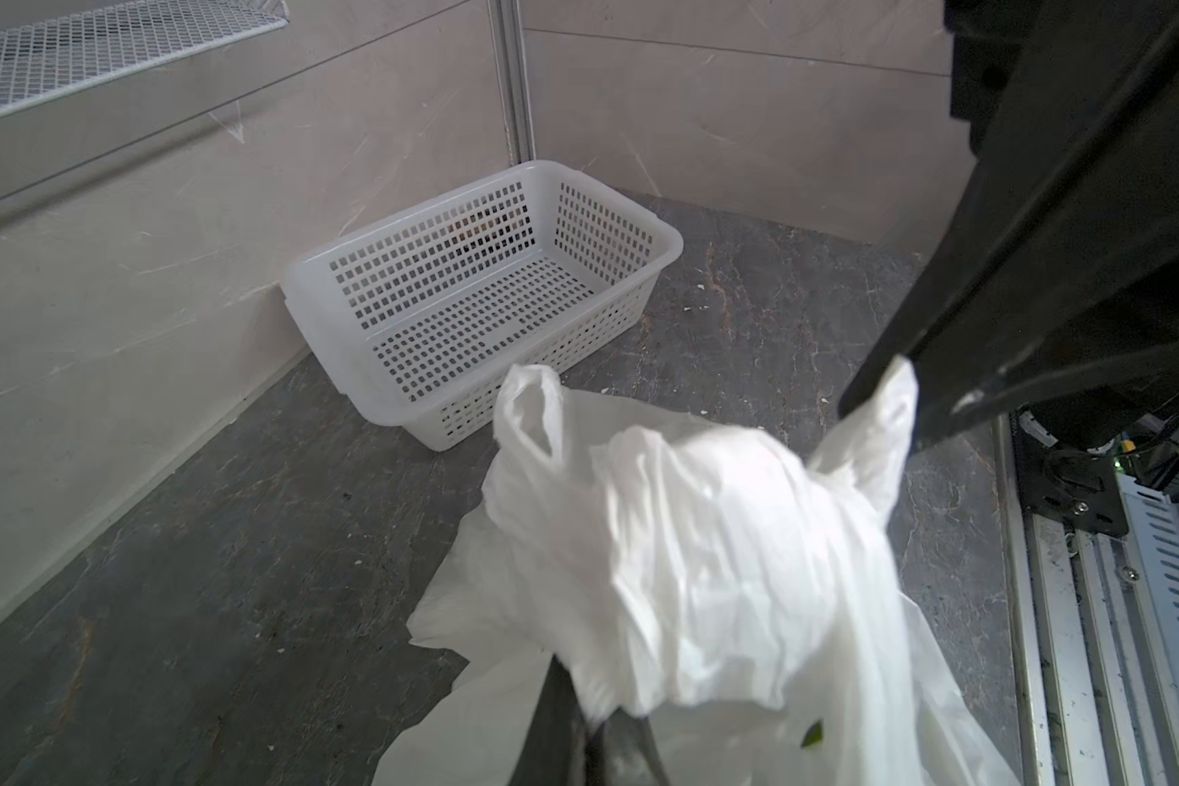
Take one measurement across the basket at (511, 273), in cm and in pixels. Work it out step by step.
Real size: about 34.9 cm
Edge pixels: (332, 381), (619, 193)
Size in pixels = sqrt((619 - 332)^2 + (381 - 193)^2) = 343 px
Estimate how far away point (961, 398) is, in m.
0.082
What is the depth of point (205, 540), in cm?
39.7
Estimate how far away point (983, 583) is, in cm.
36.1
